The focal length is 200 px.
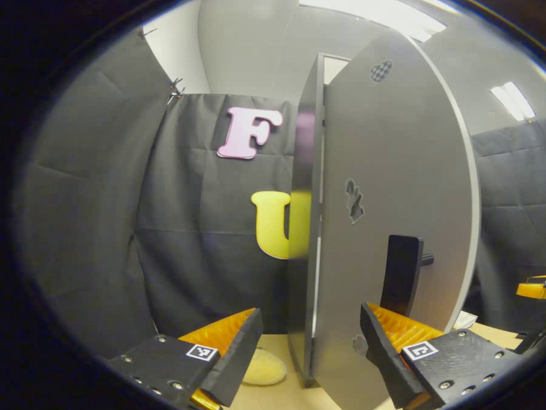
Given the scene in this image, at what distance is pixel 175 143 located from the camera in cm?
87.2

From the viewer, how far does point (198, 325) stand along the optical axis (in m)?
0.70

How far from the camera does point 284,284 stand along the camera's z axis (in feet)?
2.59

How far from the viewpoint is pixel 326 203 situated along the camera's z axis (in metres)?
0.34

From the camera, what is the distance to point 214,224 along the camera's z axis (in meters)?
0.82

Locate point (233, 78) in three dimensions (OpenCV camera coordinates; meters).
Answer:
(-0.731, -2.225, 2.383)

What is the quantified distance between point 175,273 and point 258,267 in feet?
1.25

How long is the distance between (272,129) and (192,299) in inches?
40.34

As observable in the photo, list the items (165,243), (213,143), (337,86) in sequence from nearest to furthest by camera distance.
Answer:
(337,86) < (165,243) < (213,143)

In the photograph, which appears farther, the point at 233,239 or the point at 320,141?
the point at 233,239

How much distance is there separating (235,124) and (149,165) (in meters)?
0.51

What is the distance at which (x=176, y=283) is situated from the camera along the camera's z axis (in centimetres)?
72.8

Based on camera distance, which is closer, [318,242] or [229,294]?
[318,242]

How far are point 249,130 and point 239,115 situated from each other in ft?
0.43

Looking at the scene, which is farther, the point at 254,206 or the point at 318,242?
the point at 254,206

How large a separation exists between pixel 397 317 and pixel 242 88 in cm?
346.6

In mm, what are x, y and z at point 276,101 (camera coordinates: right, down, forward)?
(-6, -707, 1025)

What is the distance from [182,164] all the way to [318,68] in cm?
74.5

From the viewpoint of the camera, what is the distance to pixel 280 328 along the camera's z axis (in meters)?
0.75

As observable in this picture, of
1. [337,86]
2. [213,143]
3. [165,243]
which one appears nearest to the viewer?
[337,86]

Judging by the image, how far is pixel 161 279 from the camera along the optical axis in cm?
71.6

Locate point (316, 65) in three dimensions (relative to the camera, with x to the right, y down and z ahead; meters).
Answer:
(0.088, -0.410, 0.370)

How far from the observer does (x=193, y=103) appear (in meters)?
0.95
